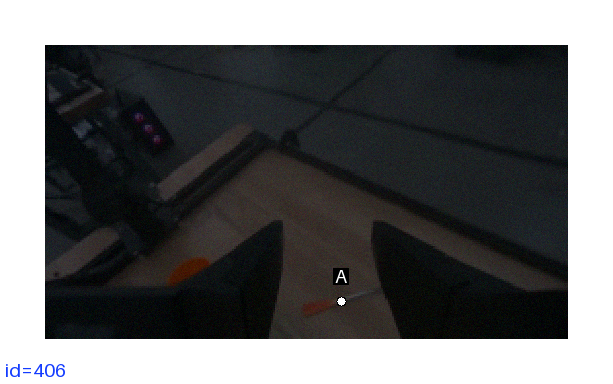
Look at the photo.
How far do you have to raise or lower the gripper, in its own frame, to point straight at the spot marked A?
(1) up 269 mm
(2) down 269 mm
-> 2
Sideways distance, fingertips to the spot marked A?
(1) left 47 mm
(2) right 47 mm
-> 2
